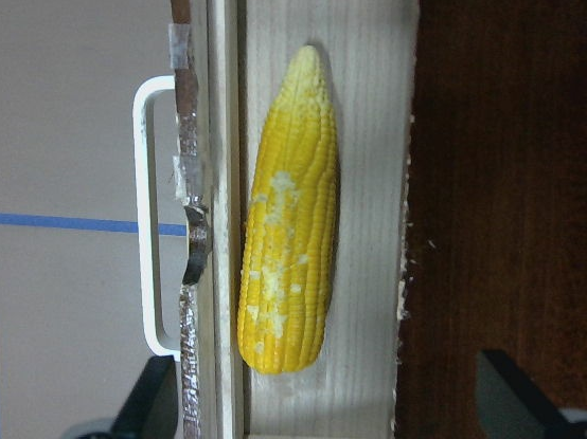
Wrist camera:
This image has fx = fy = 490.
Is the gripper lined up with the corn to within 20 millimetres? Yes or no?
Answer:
no
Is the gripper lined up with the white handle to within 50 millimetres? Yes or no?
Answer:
no
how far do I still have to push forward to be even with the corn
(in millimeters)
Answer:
114
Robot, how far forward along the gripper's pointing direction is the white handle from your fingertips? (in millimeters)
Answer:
128
